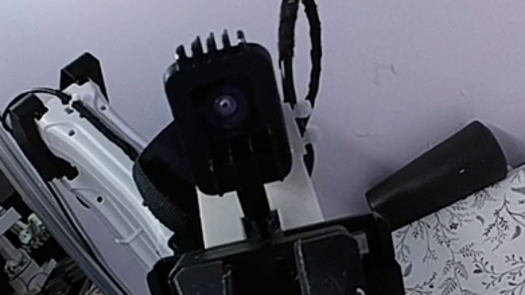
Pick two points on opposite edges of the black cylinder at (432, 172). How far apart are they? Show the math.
True size ≈ 8.3 cm
Endpoints: (421, 155), (451, 202)
Size in the image = √((451 − 421)² + (202 − 155)²) = 56 px
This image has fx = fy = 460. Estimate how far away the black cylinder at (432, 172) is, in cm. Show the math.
Depth = focal length × true size / size in the image = 460 × 8.3 / 56 = 68.2 cm
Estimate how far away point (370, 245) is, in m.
0.18
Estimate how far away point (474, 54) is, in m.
0.63
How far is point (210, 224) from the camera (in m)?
0.19
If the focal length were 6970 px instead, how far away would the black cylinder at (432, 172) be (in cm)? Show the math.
Depth = focal length × true size / size in the image = 6970 × 8.3 / 56 = 1033.1 cm
